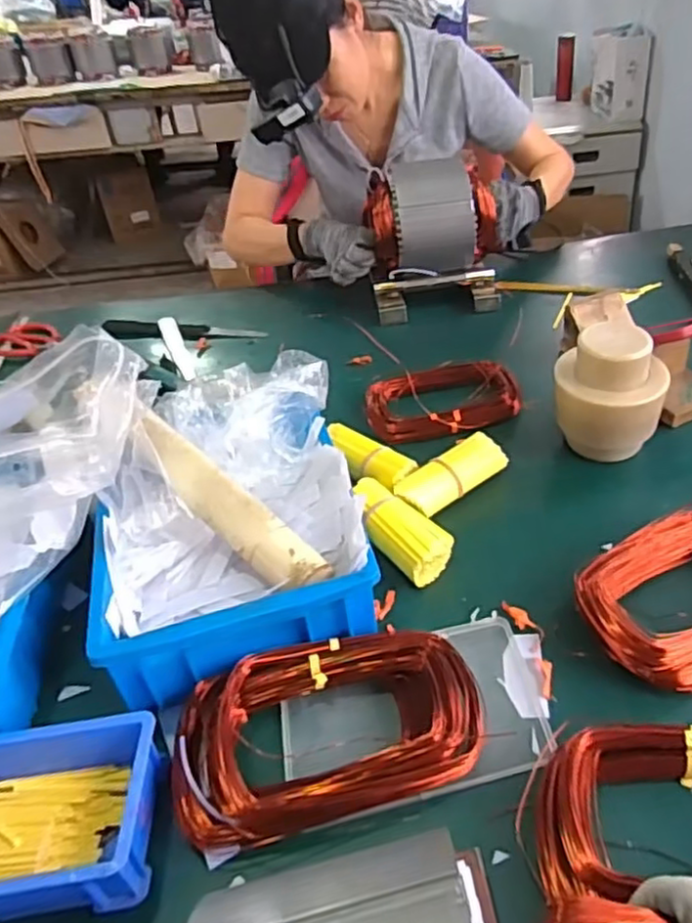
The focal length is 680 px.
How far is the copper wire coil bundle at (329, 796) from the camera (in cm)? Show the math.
Edges: (169, 785), (476, 684)
Real span ≈ 22.2 cm
Span in pixels = √((476 - 169)² + (785 - 684)²) = 323 px
Distance = focal length · real span / span in pixels = 680 · 22.2 / 323 = 46.7 cm
